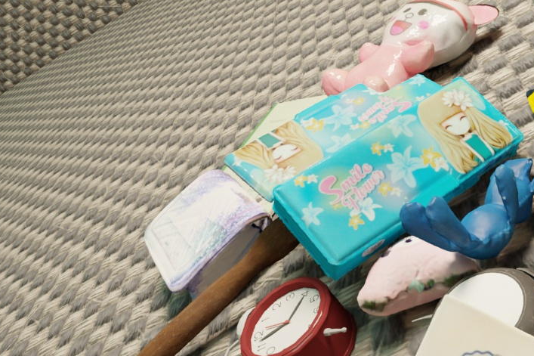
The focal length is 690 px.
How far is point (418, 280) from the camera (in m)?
0.551
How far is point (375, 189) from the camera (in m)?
0.614
